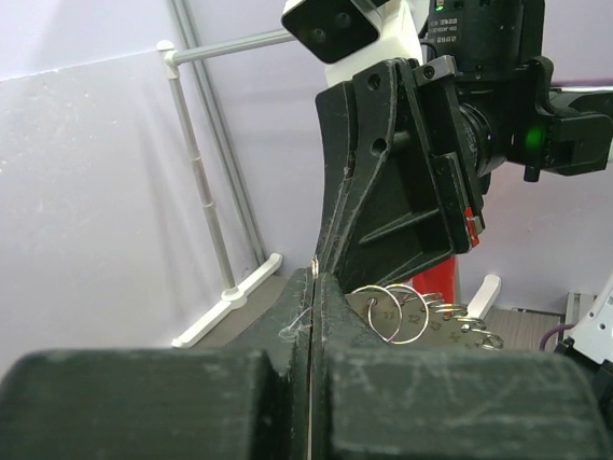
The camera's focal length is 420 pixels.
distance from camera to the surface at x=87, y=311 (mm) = 780
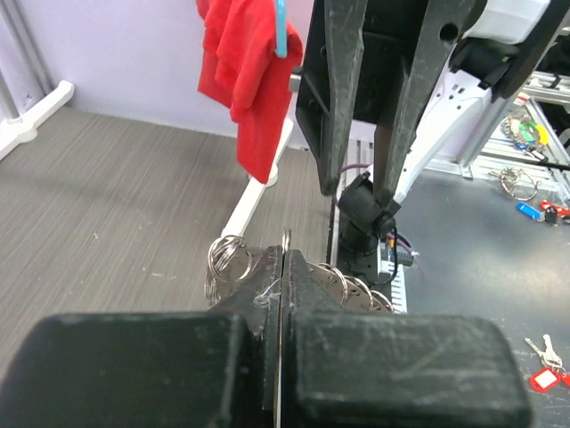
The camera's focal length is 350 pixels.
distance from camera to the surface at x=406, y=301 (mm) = 568
